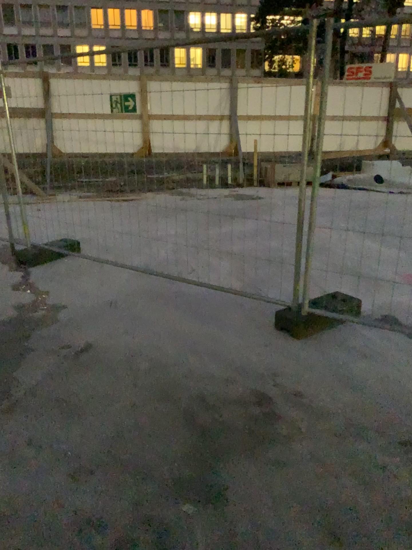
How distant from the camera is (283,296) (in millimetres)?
3434

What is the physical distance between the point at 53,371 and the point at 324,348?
1.72 m

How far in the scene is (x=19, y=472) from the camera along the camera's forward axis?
1942mm

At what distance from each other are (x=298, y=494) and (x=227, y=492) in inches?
11.3

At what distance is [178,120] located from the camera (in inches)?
134

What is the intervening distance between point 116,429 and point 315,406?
104 cm

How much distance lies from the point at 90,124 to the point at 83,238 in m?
1.09

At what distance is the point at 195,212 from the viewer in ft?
11.8

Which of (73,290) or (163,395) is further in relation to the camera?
(73,290)

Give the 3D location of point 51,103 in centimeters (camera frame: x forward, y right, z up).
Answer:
(412, -139, 150)

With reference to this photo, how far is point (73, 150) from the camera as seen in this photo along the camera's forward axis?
4.17 m

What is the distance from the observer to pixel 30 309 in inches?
142

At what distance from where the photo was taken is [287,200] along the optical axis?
3086 mm

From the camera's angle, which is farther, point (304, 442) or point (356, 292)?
point (356, 292)

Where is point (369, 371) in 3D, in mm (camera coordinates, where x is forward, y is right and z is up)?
(2725, 985, -616)

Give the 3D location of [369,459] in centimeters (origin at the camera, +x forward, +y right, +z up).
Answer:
(204, 74, -86)

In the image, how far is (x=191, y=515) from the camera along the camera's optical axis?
1.74 meters

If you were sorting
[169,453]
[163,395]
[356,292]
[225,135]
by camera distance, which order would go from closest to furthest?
[169,453]
[163,395]
[225,135]
[356,292]

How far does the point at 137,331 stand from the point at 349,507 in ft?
6.08

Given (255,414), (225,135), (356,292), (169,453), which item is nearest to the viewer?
(169,453)

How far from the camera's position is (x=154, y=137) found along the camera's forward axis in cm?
357

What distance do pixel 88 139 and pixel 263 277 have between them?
2.01 meters

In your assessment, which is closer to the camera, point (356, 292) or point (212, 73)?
point (212, 73)
